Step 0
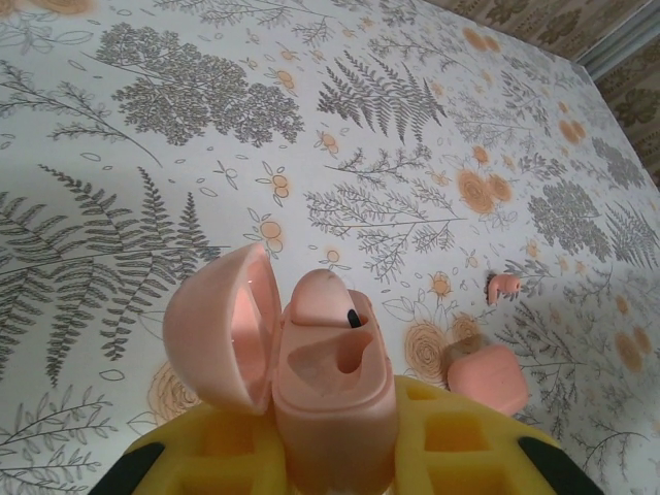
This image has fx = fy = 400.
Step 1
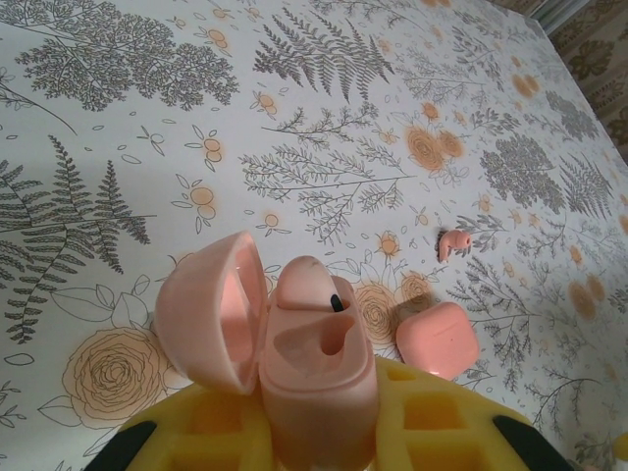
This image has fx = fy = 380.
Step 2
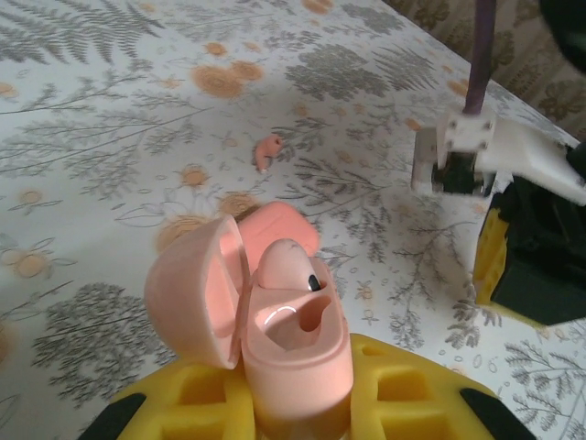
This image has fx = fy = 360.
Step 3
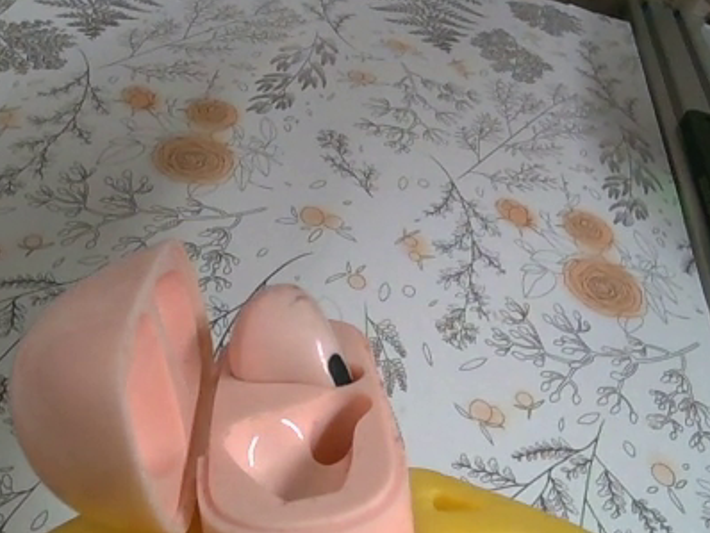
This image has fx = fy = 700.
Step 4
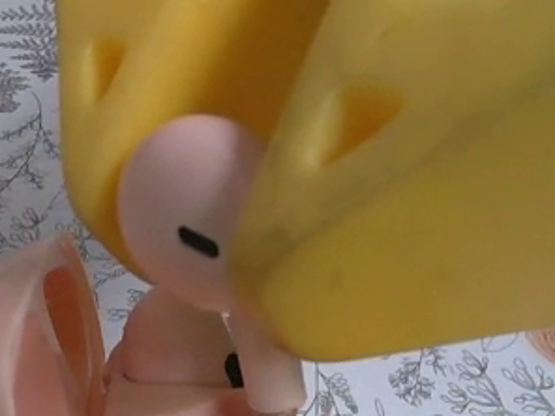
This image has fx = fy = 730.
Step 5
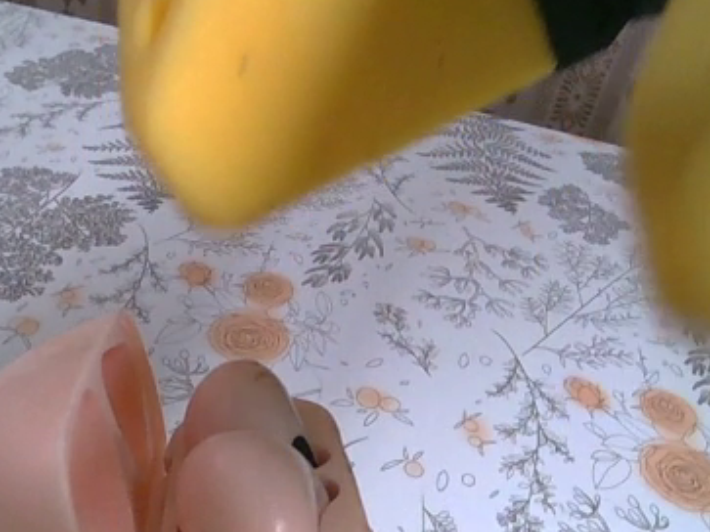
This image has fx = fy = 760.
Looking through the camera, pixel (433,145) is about 57.4 centimeters away.
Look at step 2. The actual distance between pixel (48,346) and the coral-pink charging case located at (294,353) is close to 14.5 centimeters.
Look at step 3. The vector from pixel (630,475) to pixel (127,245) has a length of 21.1 centimeters.
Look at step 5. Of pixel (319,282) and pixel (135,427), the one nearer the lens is pixel (135,427).
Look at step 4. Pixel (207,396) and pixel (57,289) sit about 2.0 centimeters from each other.
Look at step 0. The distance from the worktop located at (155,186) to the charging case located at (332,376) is 18.1 centimeters.
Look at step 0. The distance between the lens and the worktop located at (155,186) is 21.4 centimeters.
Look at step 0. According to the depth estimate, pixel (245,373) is 6.0 centimeters from the camera.
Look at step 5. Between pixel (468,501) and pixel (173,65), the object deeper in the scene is pixel (468,501).
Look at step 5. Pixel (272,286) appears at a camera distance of 40.0 centimeters.
